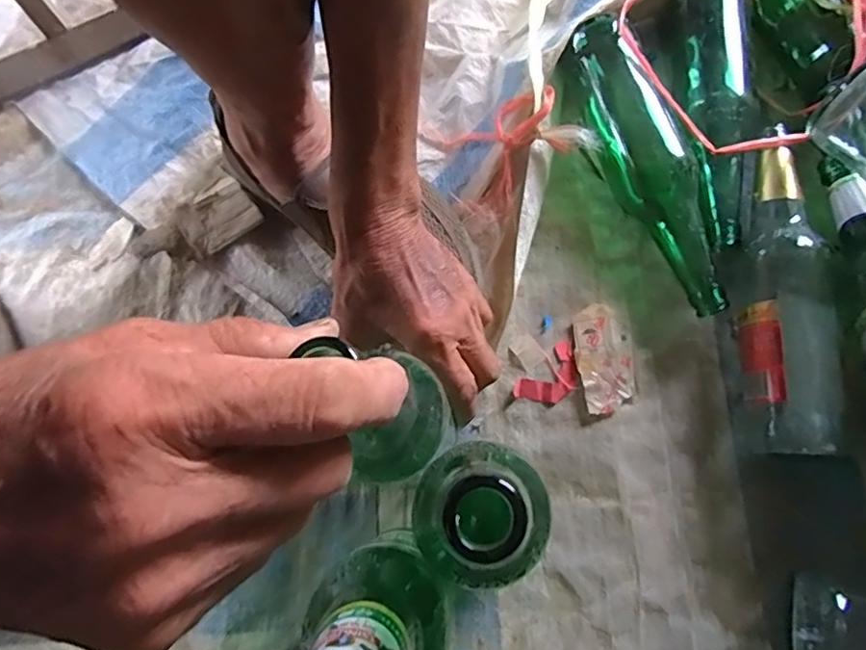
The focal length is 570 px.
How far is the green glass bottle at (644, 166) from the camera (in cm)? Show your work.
Endpoints: (567, 44), (727, 303)
Actual span ~ 24.9 cm
Span in the image = sqrt((727 - 567)**2 + (303 - 44)**2) = 304 px
Depth = focal length * actual span / span in the image = 570 * 24.9 / 304 = 46.7 cm
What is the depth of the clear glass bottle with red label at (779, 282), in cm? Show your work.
Endpoints: (763, 151), (793, 455)
Actual span ~ 22.9 cm
Span in the image = sqrt((793 - 763)**2 + (455 - 151)**2) = 305 px
Depth = focal length * actual span / span in the image = 570 * 22.9 / 305 = 42.8 cm
